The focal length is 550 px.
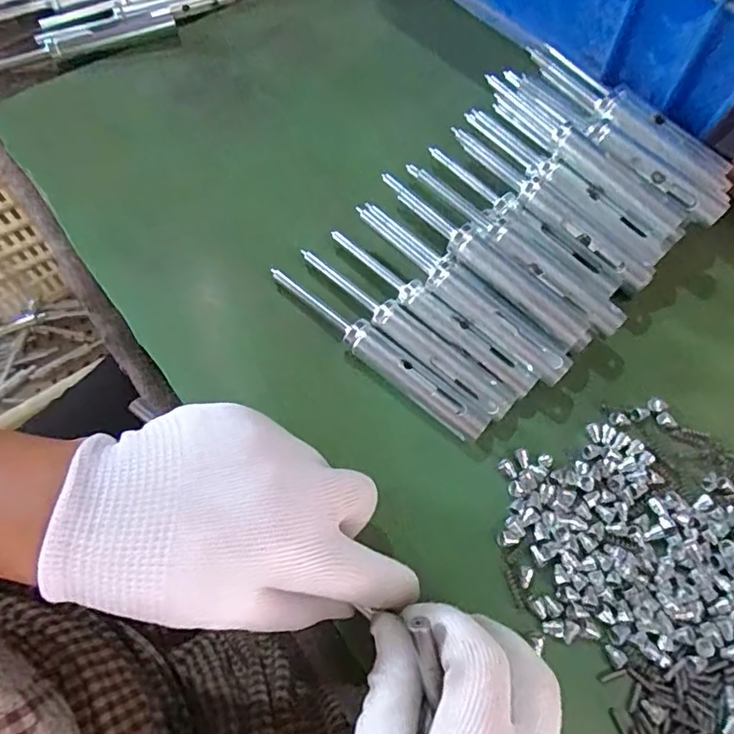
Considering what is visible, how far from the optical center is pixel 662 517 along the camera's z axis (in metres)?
0.275

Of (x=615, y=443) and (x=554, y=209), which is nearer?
(x=615, y=443)

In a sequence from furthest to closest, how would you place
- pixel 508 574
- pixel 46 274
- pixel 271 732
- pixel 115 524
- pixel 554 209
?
pixel 46 274
pixel 271 732
pixel 554 209
pixel 508 574
pixel 115 524

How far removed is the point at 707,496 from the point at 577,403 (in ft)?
0.254

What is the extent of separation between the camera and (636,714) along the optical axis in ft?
0.798

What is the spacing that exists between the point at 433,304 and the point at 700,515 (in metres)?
0.173

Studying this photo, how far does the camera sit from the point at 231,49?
0.403 meters

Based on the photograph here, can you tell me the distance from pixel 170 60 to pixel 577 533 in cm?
41.3

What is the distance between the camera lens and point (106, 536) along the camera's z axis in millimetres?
193

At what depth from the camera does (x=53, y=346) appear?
0.896 metres

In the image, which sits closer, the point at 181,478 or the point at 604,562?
the point at 181,478

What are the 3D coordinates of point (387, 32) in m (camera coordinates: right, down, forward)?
(0.016, -0.258, 0.417)

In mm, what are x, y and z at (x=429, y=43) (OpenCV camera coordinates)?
(48, -248, 415)

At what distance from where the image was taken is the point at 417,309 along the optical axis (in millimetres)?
305

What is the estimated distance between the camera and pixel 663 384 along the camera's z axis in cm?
30.5

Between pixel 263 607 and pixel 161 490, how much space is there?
6.2 centimetres

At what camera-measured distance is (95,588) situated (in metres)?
0.194

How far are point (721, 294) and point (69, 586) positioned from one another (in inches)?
14.39

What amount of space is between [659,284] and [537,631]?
0.211 m

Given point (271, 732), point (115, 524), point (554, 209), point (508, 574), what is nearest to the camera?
point (115, 524)

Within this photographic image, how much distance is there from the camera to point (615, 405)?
300 millimetres

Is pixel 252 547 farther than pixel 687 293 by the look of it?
No

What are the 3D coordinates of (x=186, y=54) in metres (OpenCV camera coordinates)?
(-0.133, -0.229, 0.402)
